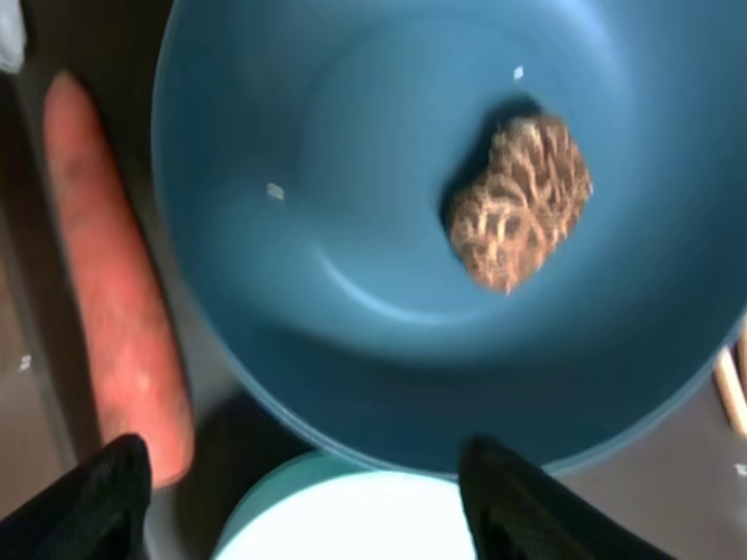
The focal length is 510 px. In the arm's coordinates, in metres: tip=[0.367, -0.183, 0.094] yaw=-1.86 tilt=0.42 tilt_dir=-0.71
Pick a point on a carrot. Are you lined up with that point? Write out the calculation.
Carrot: at (136, 371)
Where the gripper would land: (272, 384)
Error right in the picture ≈ -0.040 m
Error up in the picture ≈ 0.000 m
Picture right, in the arm's axes = (cos(yaw), sin(yaw)) = (cos(-1.86), sin(-1.86)) = (-0.285, -0.958)
Picture up, in the arm's axes = (-sin(yaw), cos(yaw)) = (0.958, -0.285)
Move = error right · picture right + error up · picture up = -0.040 · (-0.285, -0.958) + 0.000 · (0.958, -0.285) = (0.011, 0.038) m
Target = tip + move = (0.367, -0.183) + (0.011, 0.038) = (0.378, -0.145) m
Length of the move = √(0.011² + 0.038²) = 0.040 m
Lined up (within 0.02 m)? 0.040 ≥ 0.02, so no
